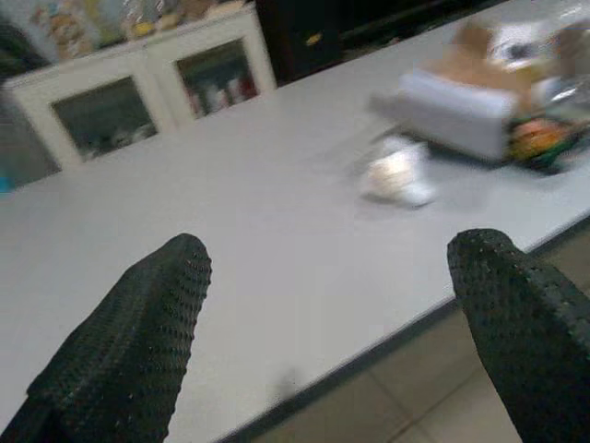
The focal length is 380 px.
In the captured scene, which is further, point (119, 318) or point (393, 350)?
point (393, 350)

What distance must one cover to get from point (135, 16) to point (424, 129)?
1256 mm

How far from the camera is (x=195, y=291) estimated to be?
0.092 meters

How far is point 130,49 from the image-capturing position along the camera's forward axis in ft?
3.167

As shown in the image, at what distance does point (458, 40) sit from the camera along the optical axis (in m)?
0.406

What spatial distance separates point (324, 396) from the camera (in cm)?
20.2

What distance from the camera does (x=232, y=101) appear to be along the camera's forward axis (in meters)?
1.195

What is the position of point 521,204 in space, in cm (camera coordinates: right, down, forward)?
(16.3, -1.4, 26.7)

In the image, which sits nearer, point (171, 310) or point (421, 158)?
point (171, 310)

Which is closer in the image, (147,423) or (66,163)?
(147,423)

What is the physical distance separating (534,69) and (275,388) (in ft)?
1.247

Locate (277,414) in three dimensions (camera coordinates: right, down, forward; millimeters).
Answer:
(-10, 98, 191)

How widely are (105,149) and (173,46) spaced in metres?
0.350

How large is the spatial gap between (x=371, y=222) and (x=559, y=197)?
0.133 meters

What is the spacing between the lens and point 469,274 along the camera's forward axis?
91 mm

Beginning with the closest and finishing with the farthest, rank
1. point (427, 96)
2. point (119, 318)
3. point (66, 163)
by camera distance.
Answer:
point (119, 318), point (427, 96), point (66, 163)

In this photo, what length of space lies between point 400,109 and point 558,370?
295mm

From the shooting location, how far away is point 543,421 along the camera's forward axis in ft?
0.214

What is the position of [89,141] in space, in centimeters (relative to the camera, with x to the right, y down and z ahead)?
(-57.6, -22.8, 103.5)

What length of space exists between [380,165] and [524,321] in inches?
10.14

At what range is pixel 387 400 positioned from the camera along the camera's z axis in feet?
2.788

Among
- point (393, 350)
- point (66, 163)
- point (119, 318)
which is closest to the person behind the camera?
point (119, 318)

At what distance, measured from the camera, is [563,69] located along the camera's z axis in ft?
1.128
